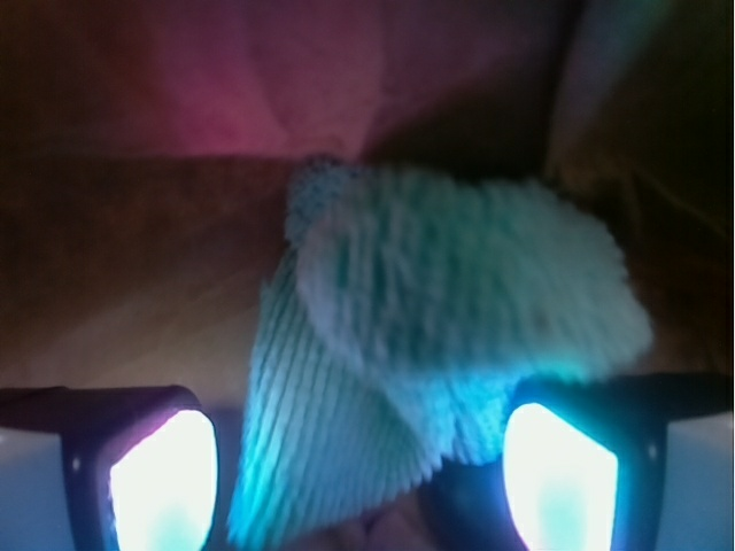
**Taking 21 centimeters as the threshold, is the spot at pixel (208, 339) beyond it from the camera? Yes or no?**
No.

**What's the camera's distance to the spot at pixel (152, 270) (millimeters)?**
90 millimeters.

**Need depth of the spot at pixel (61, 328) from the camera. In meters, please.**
0.08 meters.

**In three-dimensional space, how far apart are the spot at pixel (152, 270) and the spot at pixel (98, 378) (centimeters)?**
3 centimeters.

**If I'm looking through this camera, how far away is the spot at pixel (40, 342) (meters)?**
0.08 meters.

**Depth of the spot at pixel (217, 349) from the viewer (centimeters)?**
9 centimeters.

